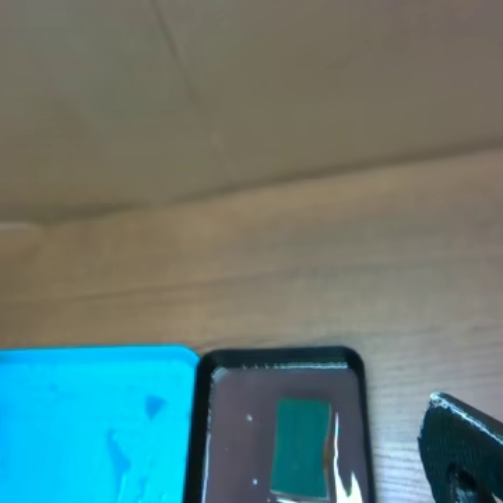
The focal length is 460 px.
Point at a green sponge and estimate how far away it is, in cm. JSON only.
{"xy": [303, 414], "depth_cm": 47.3}
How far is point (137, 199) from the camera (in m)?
0.758
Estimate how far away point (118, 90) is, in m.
0.565
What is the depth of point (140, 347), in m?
0.615
